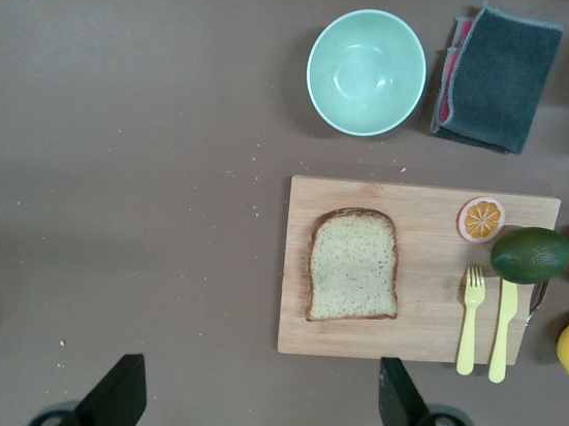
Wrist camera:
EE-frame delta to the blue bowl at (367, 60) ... Right 3.7 in, up 7.9 in, forward 11.4 in.
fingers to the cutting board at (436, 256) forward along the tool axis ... 13.0 in.
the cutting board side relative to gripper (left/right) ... Right.
